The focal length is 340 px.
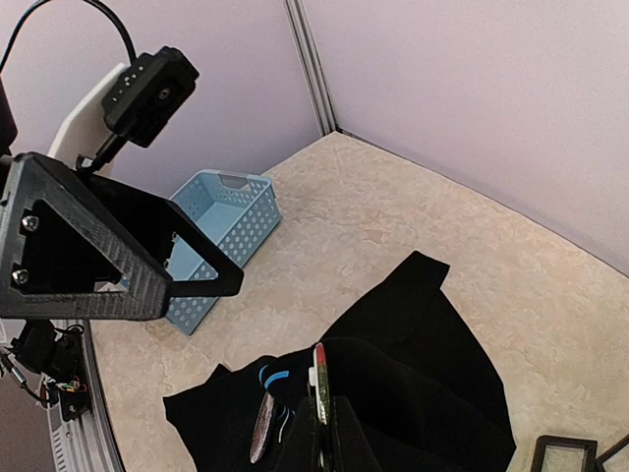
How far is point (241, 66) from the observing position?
0.636 m

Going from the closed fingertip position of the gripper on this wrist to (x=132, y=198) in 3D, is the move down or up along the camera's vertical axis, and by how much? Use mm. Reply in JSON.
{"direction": "up", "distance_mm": 74}

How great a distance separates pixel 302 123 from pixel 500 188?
50.2 centimetres

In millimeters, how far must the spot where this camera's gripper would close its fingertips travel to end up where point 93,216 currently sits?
95

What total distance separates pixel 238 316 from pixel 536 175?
500mm

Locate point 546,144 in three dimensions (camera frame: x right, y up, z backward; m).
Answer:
(0.324, 0.131, -0.384)

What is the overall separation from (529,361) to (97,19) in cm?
83.1

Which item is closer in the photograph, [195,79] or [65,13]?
[195,79]

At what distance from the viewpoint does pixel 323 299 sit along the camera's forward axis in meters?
0.466

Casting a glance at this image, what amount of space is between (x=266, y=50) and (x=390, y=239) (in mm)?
490

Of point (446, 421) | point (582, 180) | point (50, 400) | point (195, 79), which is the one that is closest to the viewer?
point (195, 79)

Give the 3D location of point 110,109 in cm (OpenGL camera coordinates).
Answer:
(-10.2, 6.3, -13.6)

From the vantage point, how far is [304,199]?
25.16 inches

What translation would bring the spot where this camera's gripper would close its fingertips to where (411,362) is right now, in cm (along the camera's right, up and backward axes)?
(10.8, -9.2, -26.6)

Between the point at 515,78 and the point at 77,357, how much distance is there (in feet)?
2.736

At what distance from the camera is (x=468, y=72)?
1.400 feet

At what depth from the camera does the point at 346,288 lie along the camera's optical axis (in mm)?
470

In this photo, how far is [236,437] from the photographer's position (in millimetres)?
344

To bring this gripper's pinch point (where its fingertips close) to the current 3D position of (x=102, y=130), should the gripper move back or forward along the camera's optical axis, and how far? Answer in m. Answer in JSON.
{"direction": "forward", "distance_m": 0.055}

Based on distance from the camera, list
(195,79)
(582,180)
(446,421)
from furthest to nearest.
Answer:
(582,180) > (446,421) > (195,79)

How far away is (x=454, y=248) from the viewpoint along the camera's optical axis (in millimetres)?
468

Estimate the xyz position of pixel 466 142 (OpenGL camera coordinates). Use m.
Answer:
(0.253, 0.161, -0.515)

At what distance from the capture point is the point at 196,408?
0.383m

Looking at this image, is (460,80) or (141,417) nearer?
(141,417)

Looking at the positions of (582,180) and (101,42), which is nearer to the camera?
(582,180)

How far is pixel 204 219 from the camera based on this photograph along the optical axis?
669 millimetres

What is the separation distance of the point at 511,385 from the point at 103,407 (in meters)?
0.575
